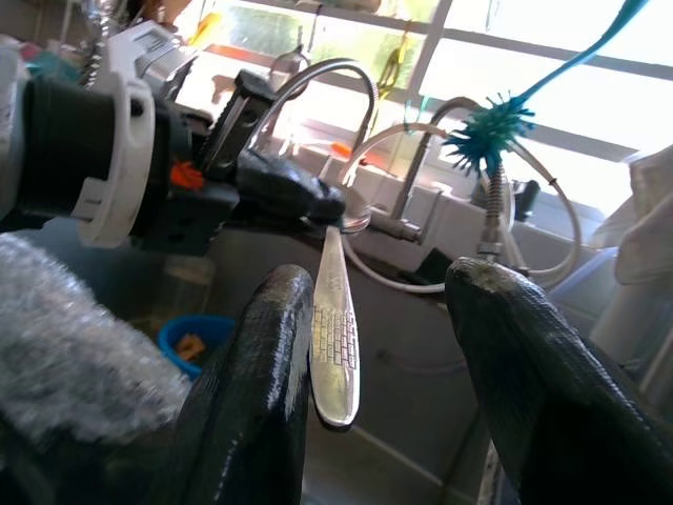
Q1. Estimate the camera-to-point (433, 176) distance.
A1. 62.7 cm

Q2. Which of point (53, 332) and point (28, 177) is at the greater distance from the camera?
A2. point (53, 332)

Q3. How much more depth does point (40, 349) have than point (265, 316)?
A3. 9.4 cm

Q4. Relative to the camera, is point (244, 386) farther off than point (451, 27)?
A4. no

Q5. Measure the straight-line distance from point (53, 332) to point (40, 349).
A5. 1.3 cm

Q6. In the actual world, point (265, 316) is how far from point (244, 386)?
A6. 1.5 cm

